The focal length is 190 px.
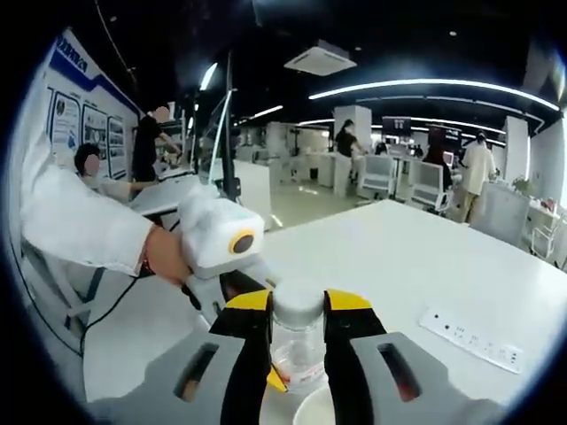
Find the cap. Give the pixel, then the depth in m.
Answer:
(297, 301), 0.096 m

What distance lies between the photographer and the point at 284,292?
0.338 feet

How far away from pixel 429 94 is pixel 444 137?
2.585 meters

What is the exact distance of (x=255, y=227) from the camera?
0.161 metres

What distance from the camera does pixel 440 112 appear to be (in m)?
3.506

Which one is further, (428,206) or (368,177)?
(368,177)

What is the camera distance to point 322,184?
4.279 metres

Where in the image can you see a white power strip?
[474,341]

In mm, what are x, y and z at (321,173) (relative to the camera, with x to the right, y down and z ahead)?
(632, -766, 4246)

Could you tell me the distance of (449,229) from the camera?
0.526 metres

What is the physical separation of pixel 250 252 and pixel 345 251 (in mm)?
335

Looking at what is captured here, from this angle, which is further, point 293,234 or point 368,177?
point 368,177

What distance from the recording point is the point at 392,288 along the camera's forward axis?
0.310m

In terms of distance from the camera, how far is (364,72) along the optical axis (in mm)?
3009

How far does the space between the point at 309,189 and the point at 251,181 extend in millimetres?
2338

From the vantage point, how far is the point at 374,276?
1.153ft

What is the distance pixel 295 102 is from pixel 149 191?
5.320 m

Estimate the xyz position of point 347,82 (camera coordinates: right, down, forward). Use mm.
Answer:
(1313, -3007, 3708)

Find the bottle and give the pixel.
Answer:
(297, 350)

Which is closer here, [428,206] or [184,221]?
[184,221]
